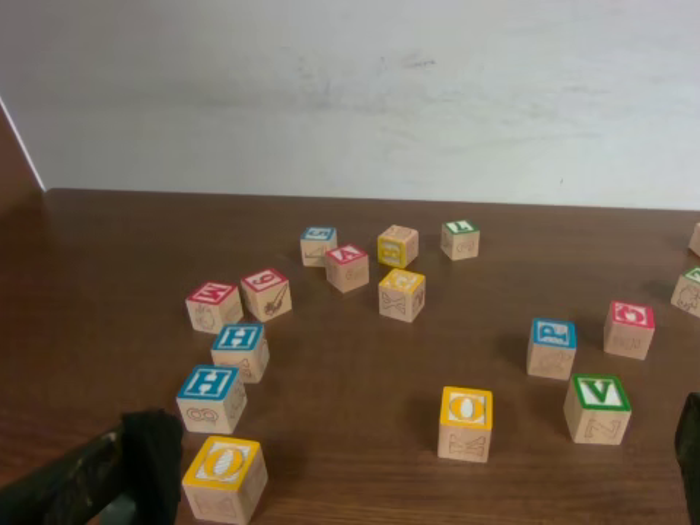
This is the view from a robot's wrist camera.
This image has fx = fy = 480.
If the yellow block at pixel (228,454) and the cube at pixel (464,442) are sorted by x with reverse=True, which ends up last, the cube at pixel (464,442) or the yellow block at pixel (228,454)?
the yellow block
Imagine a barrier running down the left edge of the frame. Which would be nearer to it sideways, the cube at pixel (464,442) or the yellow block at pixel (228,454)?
the yellow block
